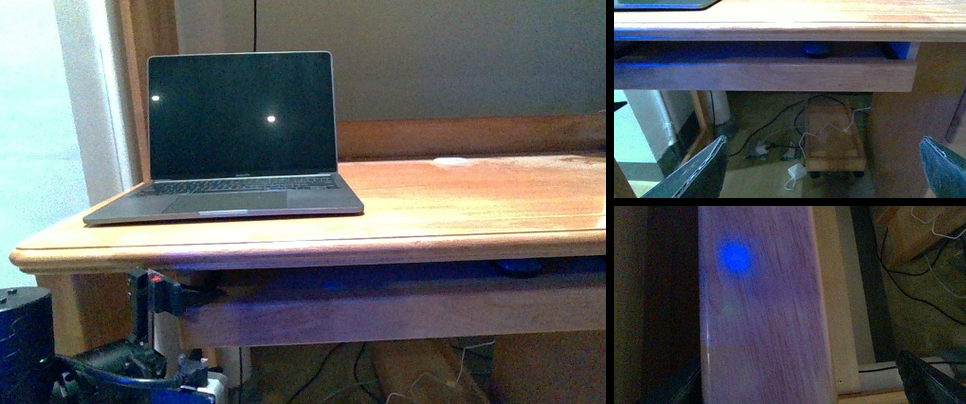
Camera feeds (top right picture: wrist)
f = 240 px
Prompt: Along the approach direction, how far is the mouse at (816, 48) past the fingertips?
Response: About 27.4 centimetres.

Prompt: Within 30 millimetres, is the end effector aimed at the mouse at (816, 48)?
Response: no

